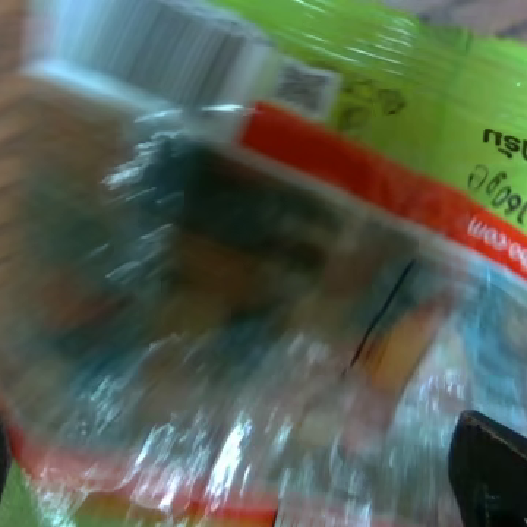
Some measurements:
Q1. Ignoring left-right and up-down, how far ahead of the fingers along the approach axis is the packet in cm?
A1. 2.5 cm

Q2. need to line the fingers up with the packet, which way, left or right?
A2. Right

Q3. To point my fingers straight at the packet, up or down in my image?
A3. Up

